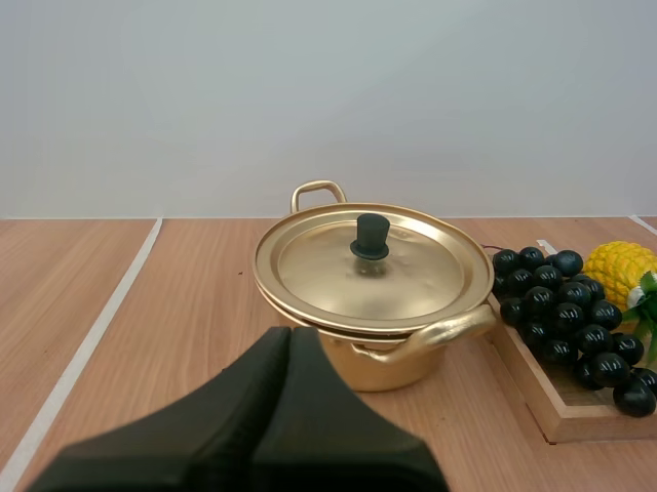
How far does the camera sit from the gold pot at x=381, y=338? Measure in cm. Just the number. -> 22.0
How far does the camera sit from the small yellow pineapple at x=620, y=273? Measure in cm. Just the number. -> 31.5
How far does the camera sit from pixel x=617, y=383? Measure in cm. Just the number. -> 23.5
